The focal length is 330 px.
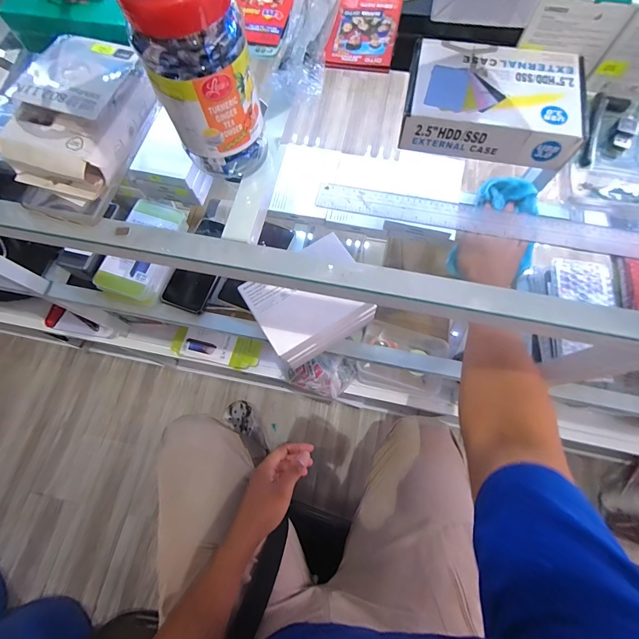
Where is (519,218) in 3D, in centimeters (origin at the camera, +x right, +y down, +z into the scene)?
(17.3, -8.7, 28.5)

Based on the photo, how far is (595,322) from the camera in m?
0.25

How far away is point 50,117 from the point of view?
11.38 inches

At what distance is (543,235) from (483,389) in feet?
0.54

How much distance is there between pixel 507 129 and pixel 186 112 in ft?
0.86

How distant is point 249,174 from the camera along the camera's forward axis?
0.32 m

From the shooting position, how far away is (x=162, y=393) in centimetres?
103.0

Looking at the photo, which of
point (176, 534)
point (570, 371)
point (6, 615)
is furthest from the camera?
point (6, 615)

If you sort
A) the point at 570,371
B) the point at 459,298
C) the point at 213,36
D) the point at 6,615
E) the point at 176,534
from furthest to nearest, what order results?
the point at 6,615 > the point at 176,534 > the point at 570,371 > the point at 459,298 > the point at 213,36

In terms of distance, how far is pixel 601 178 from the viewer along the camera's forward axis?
29.0cm

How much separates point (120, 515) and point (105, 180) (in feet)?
3.09

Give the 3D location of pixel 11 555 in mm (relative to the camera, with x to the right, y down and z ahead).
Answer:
(-794, 607, 848)

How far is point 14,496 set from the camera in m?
0.90

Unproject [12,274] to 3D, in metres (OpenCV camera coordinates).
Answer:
(-0.473, -0.070, 0.508)

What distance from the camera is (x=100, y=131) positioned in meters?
0.29

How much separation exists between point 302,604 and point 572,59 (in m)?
0.67

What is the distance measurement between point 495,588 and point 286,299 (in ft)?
1.07

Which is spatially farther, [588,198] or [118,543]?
[118,543]

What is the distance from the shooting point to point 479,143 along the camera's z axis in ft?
0.97

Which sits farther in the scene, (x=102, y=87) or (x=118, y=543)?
(x=118, y=543)

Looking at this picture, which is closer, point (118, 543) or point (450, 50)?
point (450, 50)

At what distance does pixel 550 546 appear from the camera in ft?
0.65

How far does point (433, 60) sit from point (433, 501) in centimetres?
52.9
